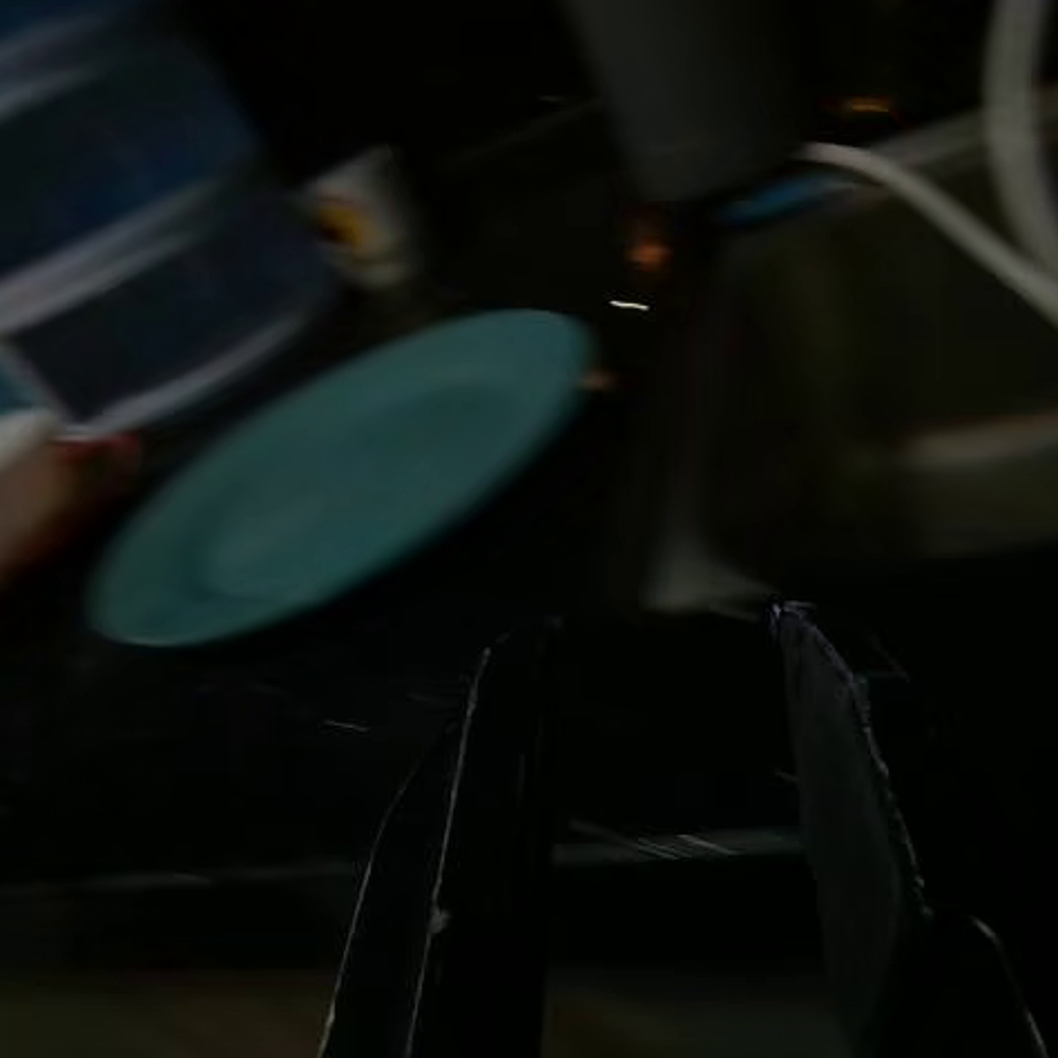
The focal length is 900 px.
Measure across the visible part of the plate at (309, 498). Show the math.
Physical size ~ 21.5 cm
Endpoints: (94, 625), (587, 337)
Size in pixels = sqrt((587 - 94)**2 + (625 - 337)**2) = 571 px
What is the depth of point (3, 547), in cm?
44.0
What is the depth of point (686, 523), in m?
0.32
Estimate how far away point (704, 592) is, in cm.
28.3
